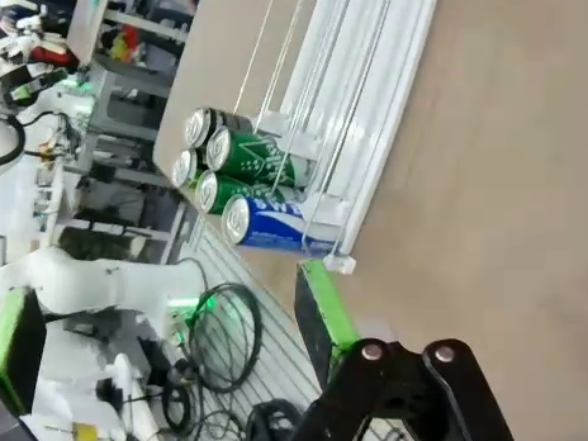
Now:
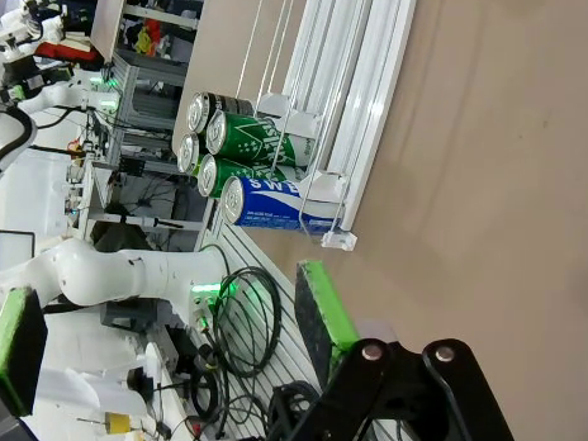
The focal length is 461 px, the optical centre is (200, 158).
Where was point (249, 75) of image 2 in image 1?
[248, 92]
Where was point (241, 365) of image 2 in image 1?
[217, 381]
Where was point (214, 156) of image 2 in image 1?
[215, 172]
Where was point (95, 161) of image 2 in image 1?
[66, 165]
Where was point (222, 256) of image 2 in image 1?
[200, 270]
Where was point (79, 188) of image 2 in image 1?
[47, 191]
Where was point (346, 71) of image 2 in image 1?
[351, 95]
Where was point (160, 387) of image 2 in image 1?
[130, 398]
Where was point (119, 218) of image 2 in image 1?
[88, 224]
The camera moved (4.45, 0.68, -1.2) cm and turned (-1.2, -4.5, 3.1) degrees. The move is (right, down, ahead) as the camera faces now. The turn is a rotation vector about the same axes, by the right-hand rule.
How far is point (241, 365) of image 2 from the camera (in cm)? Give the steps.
In image 1: (217, 381)
Lens distortion: too large to triangulate
Depth ≈ 94.3 cm
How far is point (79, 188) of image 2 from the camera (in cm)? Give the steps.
In image 1: (47, 191)
Lens distortion: too large to triangulate
Depth ≈ 283.9 cm
